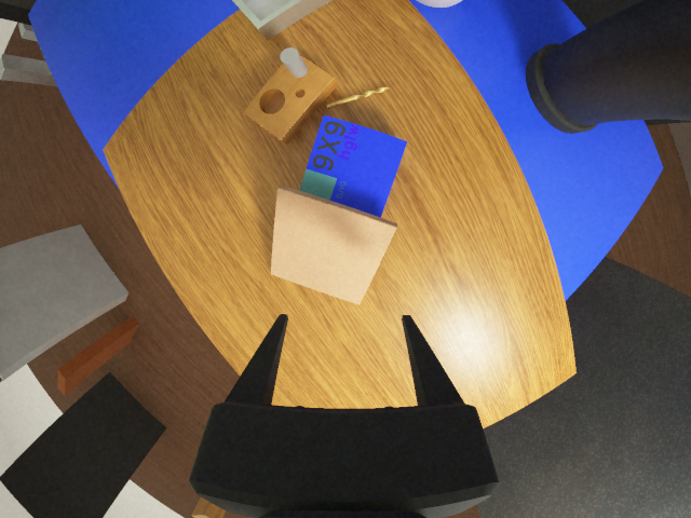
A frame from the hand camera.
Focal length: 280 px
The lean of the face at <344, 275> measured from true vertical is 62°.
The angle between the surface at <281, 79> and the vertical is 90°.
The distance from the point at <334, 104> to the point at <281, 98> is 4 centimeters.
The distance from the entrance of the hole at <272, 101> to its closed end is 1 centimeter.
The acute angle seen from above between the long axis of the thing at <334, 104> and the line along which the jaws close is 19°.
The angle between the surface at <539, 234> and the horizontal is 0°.
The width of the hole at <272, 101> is 2 centimeters.
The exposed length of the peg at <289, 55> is 3 centimeters.
